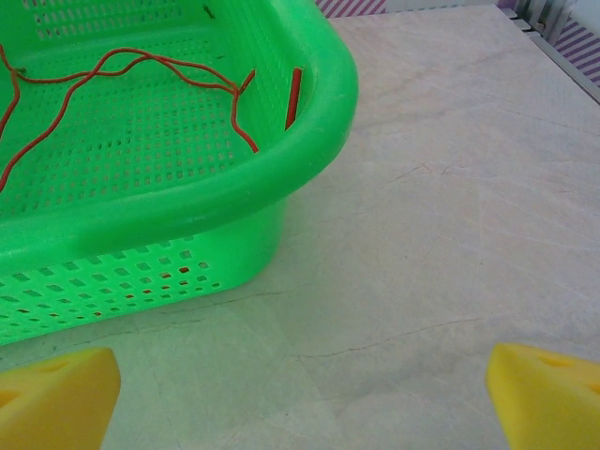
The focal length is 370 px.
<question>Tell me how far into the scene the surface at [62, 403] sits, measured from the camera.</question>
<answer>About 7.5 cm.</answer>
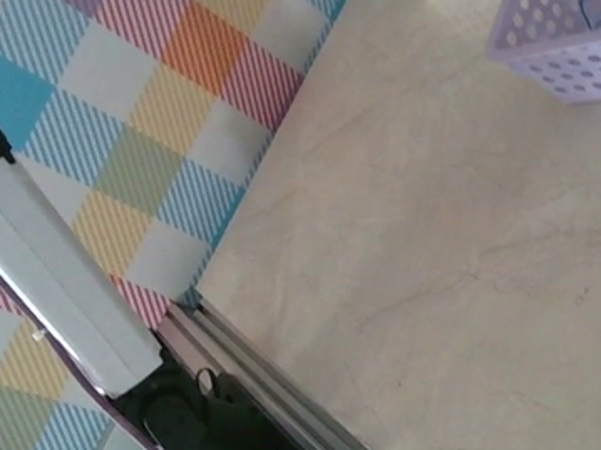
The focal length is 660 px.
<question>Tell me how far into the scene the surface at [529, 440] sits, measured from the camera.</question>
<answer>About 38.6 cm.</answer>
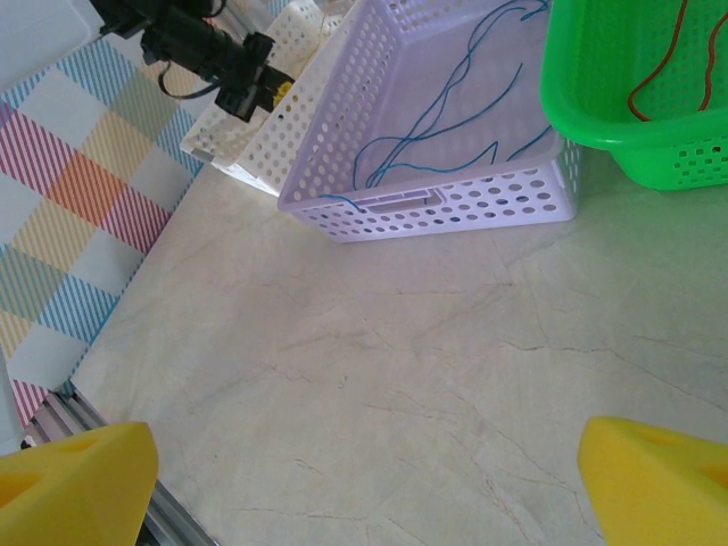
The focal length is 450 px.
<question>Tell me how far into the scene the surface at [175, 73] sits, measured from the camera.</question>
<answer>About 79.3 cm.</answer>
